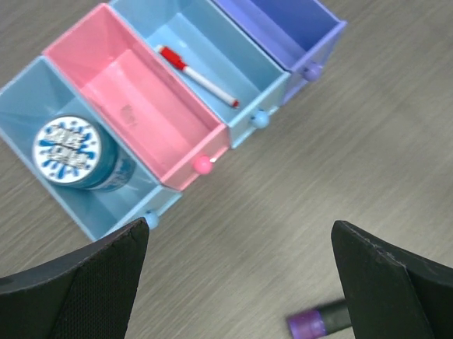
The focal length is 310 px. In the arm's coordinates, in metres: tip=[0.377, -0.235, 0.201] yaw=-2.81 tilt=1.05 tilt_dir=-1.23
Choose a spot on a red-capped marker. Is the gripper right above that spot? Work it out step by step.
Red-capped marker: pixel (210, 85)
Going straight down, the gripper lands at: (246, 234)
Error right in the image ≈ -0.040 m
Error up in the image ≈ 0.162 m
Image right, in the arm's axes = (cos(yaw), sin(yaw)) = (cos(-2.81), sin(-2.81)) = (-0.946, -0.326)
Image up, in the arm's axes = (-sin(yaw), cos(yaw)) = (0.326, -0.946)
Move = error right × image right + error up × image up = -0.040 × (-0.946, -0.326) + 0.162 × (0.326, -0.946) = (0.091, -0.140) m
Target = tip + move = (0.377, -0.235) + (0.091, -0.140) = (0.468, -0.375) m
Length of the move = √(0.091² + (-0.140)²) = 0.167 m
Lined up (within 0.02 m)? 0.167 ≥ 0.02, so no
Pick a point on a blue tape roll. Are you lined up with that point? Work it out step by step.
Blue tape roll: pixel (74, 152)
Going straight down, the gripper lands at: (246, 234)
Error right in the image ≈ -0.147 m
Error up in the image ≈ 0.068 m
Image right, in the arm's axes = (cos(yaw), sin(yaw)) = (cos(-2.81), sin(-2.81)) = (-0.946, -0.326)
Image up, in the arm's axes = (-sin(yaw), cos(yaw)) = (0.326, -0.946)
Move = error right × image right + error up × image up = -0.147 × (-0.946, -0.326) + 0.068 × (0.326, -0.946) = (0.161, -0.016) m
Target = tip + move = (0.377, -0.235) + (0.161, -0.016) = (0.538, -0.251) m
Length of the move = √(0.161² + (-0.016)²) = 0.162 m
Lined up (within 0.02 m)? 0.162 ≥ 0.02, so no
